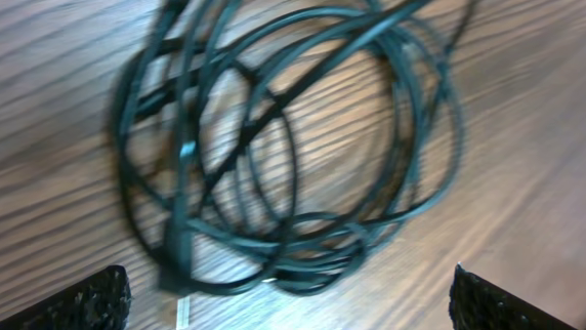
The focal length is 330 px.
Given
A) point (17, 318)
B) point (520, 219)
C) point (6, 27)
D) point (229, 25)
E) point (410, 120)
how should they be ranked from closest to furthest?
point (17, 318) → point (6, 27) → point (229, 25) → point (410, 120) → point (520, 219)

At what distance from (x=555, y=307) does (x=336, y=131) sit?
0.304 m

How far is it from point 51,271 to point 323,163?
0.136 m

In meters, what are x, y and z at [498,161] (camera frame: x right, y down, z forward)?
(0.157, -0.003, 0.252)

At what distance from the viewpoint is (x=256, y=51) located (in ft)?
0.538

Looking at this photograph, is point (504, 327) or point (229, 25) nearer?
point (504, 327)

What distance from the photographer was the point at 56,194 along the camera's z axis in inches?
5.35

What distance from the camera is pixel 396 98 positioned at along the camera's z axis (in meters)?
0.204

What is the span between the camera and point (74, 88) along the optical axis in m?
0.134

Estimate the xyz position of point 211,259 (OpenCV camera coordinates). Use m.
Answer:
(-0.041, 0.048, 0.167)

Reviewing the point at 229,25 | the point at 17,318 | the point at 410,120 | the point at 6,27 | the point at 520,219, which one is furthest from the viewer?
the point at 520,219

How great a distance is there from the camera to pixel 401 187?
0.209m

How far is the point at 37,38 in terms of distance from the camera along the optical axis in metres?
0.127

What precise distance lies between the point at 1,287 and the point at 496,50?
311 mm

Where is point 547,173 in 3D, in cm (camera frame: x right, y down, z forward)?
(21.8, 0.8, 28.2)

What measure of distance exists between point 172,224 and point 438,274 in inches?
7.49

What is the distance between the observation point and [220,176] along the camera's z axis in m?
0.162

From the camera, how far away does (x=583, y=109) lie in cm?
29.3

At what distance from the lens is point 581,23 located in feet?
0.906

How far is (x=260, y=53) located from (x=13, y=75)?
0.100 meters

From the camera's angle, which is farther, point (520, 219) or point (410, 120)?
point (520, 219)

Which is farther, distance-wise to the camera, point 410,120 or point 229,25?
point 410,120

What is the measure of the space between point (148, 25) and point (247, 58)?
45mm
